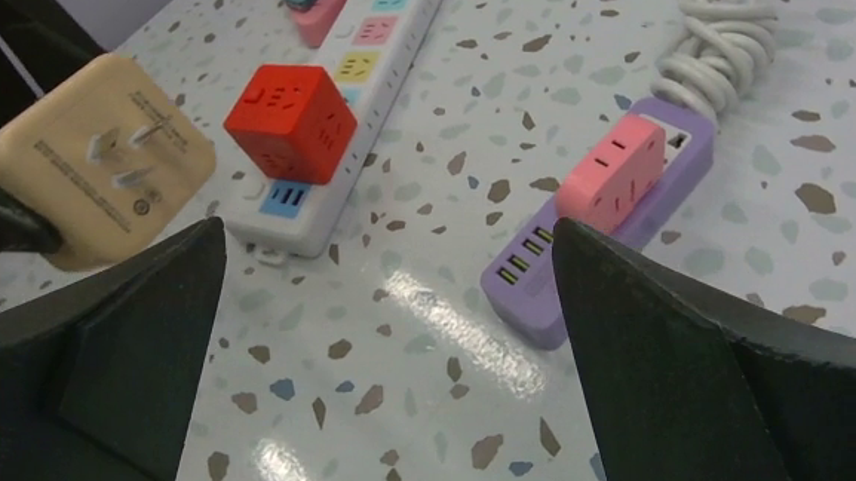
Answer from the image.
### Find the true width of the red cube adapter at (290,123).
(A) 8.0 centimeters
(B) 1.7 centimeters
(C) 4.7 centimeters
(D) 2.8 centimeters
(A)

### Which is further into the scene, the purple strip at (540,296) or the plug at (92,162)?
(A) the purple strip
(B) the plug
(A)

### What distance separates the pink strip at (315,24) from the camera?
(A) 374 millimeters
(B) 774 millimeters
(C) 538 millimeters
(C)

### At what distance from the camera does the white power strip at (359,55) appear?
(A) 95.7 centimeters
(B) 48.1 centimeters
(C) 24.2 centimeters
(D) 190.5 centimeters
(B)

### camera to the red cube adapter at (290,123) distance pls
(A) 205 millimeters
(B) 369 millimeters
(B)

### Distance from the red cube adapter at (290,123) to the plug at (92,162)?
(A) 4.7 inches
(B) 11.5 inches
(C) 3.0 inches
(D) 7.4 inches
(D)

